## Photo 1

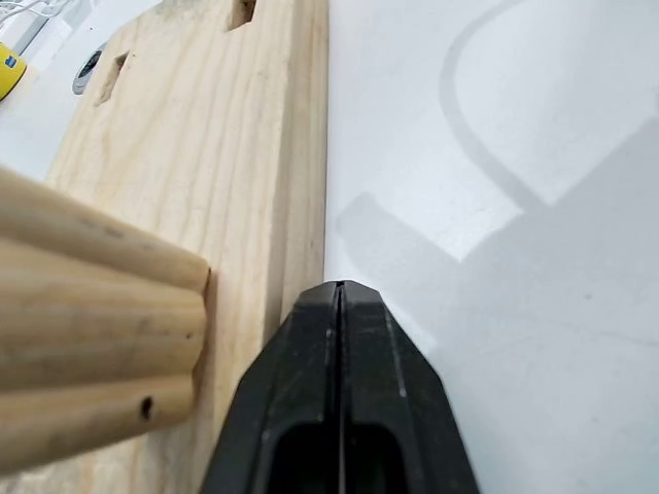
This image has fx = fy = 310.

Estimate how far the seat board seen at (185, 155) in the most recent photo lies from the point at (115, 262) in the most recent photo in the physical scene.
About 6.8 centimeters apart.
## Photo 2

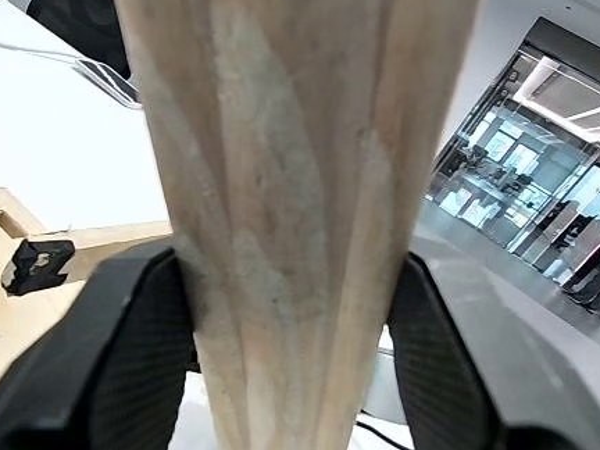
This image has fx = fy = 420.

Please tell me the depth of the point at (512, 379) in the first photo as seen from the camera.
Somewhere near 7.9 centimeters.
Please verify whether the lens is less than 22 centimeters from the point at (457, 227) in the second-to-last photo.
Yes
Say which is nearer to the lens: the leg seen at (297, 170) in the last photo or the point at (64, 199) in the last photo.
The leg seen at (297, 170) in the last photo is closer.
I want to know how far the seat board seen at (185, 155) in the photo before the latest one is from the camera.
I'd estimate 12.1 centimeters.
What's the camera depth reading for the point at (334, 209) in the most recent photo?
Approximately 6.6 centimeters.
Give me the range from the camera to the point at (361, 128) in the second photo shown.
Estimated at 6.0 centimeters.
